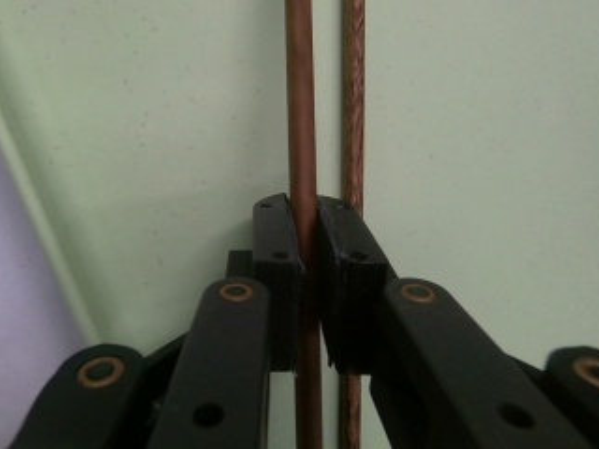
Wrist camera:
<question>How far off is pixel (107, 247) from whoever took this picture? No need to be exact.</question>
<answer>9 cm</answer>
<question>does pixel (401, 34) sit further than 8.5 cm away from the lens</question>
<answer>yes</answer>
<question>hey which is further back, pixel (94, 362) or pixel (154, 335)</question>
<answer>pixel (154, 335)</answer>
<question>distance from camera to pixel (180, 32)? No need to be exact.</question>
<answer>10 cm</answer>
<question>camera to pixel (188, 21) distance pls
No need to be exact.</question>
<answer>10 cm</answer>
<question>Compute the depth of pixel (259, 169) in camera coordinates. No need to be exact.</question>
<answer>11 cm</answer>
